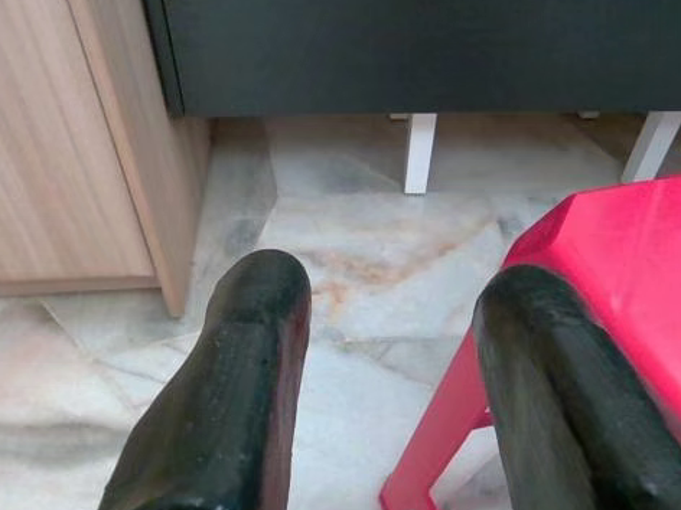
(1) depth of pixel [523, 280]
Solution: 9.2 centimetres
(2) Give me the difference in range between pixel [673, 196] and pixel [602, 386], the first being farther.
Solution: 24.6 centimetres
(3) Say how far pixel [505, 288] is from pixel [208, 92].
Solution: 69.2 centimetres
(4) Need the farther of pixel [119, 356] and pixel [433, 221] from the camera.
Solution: pixel [433, 221]
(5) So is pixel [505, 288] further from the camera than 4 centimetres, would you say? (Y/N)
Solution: Y
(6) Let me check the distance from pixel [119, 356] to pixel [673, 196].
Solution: 64.9 centimetres
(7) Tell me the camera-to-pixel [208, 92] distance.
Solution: 72.7 centimetres
